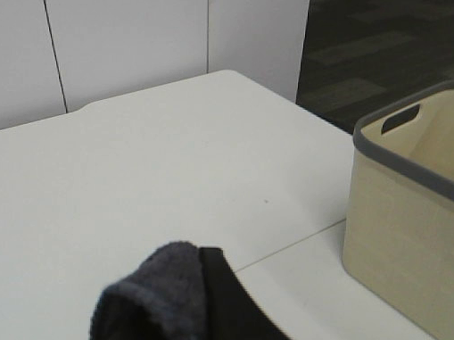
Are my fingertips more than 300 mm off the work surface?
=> Yes.
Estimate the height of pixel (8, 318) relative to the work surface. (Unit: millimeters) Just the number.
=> 0
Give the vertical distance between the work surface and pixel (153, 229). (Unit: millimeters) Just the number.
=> 0
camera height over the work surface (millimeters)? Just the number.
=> 456
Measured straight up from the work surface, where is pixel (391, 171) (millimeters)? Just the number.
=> 187
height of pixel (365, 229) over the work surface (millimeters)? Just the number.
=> 91
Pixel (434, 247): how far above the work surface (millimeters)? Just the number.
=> 125
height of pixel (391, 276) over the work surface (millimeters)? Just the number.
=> 49
